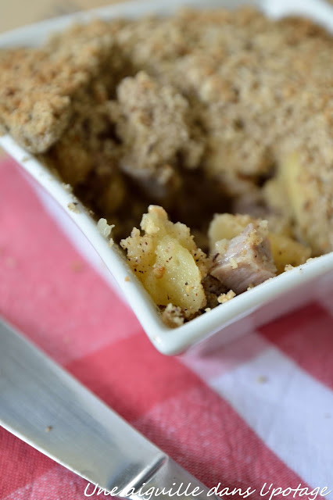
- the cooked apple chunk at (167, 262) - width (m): 0.02
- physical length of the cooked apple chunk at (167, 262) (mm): 32
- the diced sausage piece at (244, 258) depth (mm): 222
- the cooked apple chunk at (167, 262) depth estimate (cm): 22
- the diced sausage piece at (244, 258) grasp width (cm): 2
